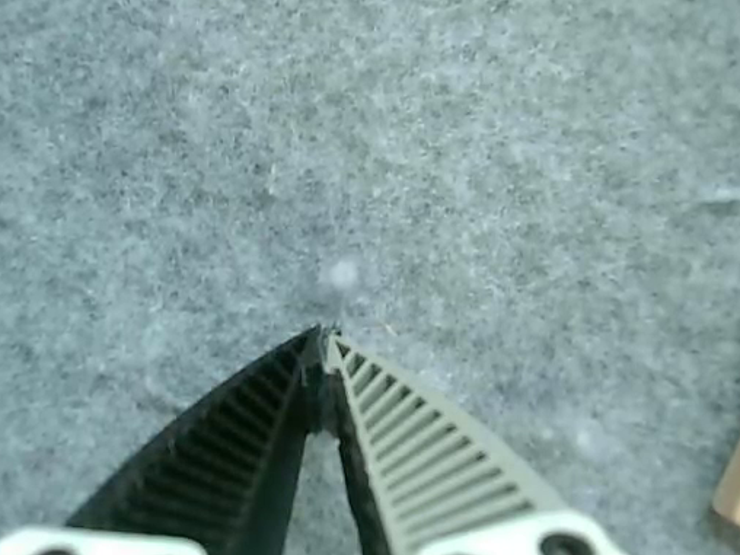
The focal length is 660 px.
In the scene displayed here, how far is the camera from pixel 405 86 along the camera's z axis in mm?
137

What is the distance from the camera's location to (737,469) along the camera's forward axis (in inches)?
5.18

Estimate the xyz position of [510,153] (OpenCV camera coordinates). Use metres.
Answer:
(0.029, -0.026, 0.136)

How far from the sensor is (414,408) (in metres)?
0.11

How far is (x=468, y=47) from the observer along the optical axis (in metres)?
0.14

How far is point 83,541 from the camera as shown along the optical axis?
7.6 centimetres

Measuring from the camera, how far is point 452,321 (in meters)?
0.14

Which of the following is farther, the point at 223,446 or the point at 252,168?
the point at 252,168

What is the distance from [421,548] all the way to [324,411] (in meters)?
0.04

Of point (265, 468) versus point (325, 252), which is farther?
point (325, 252)

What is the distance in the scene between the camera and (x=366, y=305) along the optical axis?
135 millimetres

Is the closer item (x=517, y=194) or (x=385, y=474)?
(x=385, y=474)

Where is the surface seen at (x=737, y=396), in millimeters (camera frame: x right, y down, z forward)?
(74, 24, 136)

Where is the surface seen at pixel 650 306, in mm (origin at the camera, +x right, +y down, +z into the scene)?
(57, 6, 136)

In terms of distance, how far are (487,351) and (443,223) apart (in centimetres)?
2.8

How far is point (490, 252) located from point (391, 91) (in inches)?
1.55

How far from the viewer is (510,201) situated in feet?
0.45

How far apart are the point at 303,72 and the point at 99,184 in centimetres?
4.9

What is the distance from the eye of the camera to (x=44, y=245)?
0.14 metres

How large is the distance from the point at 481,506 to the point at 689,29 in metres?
0.11

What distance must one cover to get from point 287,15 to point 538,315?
0.08m
